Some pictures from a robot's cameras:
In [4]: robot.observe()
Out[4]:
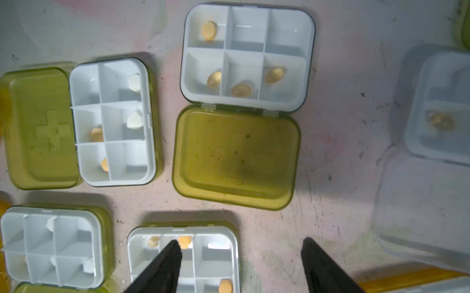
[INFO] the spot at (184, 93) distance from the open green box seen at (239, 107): 0.04 meters
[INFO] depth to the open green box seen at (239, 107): 0.13 meters
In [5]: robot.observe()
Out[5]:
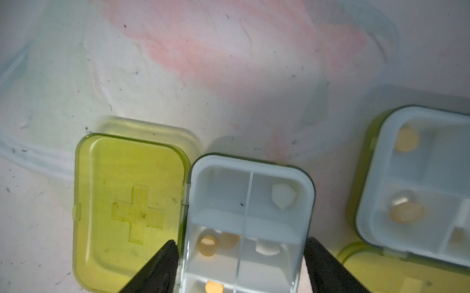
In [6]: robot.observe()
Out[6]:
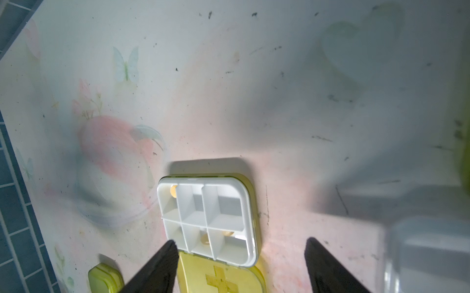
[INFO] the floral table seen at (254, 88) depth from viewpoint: 0.11 meters
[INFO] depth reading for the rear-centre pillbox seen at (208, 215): 0.14 meters
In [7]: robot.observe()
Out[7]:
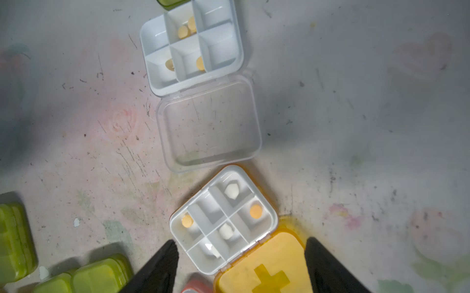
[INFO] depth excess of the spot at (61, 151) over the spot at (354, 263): 0.07 meters
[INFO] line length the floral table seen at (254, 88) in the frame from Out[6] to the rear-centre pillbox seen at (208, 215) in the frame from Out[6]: 0.10 meters
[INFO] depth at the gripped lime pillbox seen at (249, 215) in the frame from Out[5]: 0.10 meters
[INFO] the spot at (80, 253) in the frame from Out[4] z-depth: 0.15 meters
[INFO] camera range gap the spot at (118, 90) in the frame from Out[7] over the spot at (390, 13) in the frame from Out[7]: 0.06 meters
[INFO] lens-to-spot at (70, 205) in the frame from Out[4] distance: 0.16 meters
